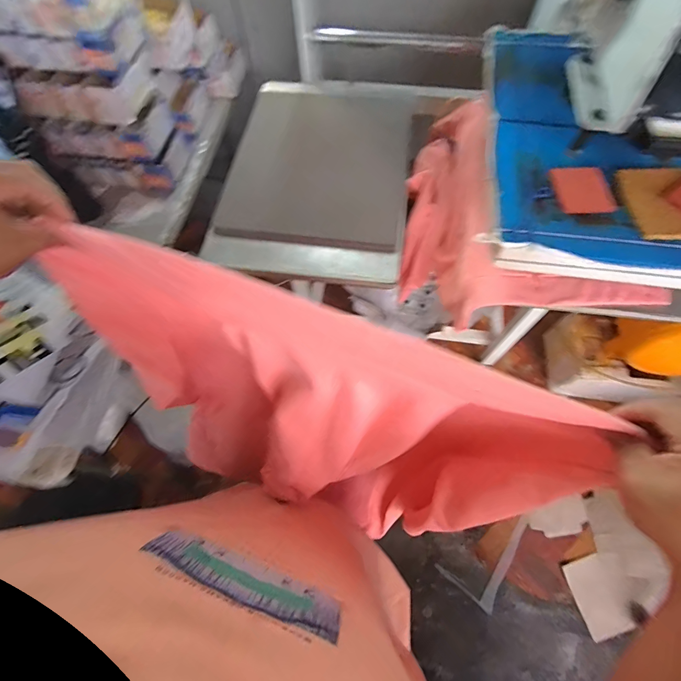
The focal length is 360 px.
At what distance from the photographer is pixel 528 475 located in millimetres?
355

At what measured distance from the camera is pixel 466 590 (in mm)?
1257

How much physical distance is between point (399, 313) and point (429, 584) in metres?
0.966

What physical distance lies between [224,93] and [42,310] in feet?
2.978

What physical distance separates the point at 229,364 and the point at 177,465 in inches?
43.60

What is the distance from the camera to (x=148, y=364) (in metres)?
0.475

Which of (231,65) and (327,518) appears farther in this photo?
(231,65)

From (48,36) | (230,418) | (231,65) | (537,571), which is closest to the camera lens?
(230,418)

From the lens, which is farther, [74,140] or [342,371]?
[74,140]

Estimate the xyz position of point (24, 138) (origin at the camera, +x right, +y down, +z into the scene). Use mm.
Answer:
(-665, -425, 750)

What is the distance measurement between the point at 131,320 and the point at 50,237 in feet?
0.442

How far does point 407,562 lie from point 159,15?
174.4cm

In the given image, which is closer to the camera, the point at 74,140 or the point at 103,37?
the point at 103,37

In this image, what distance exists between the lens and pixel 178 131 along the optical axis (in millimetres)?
961

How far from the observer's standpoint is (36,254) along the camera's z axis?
31.1 cm

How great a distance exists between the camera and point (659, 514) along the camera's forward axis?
25.4cm

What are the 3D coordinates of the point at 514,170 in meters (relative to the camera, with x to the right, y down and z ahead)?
(0.305, -0.298, 0.625)

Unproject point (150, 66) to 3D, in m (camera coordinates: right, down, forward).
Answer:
(-0.470, -0.680, 0.882)

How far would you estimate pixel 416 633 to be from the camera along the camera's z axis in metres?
1.222

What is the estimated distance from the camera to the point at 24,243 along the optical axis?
29.8cm

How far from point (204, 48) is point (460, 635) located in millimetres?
2074

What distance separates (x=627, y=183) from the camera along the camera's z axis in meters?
0.579

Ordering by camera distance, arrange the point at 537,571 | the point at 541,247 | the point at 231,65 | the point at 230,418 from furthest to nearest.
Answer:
1. the point at 537,571
2. the point at 231,65
3. the point at 230,418
4. the point at 541,247
